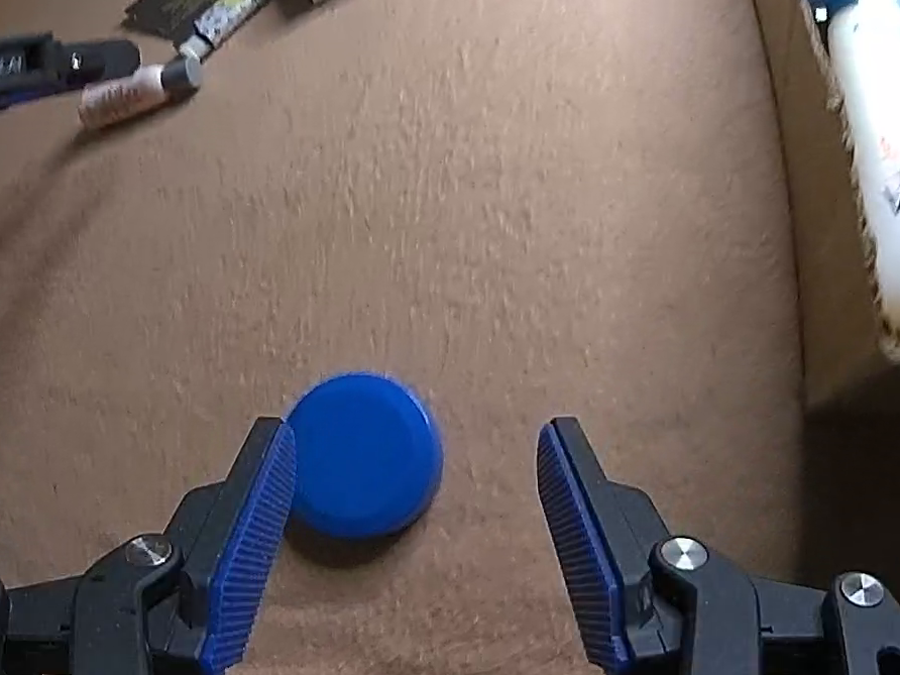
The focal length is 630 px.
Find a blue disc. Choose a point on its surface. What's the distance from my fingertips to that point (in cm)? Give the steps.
Where the fingertips would meet: pixel (418, 444), depth ≈ 12.9 cm
Blue disc: pixel (368, 444), depth ≈ 17.5 cm
Ahead = object depth - fingertip depth = 17.5 - 12.9 = 4.6 cm
Right of the fingertips ≈ -1.4 cm
Down from the fingertips ≈ 1.3 cm
Distance = √(ahead² + right² + down²) = √(4.6² + (-1.4)² + 1.3²) = 5.0 cm
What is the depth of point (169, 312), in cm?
23.3
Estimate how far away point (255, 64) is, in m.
0.279
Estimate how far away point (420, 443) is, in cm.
17.1
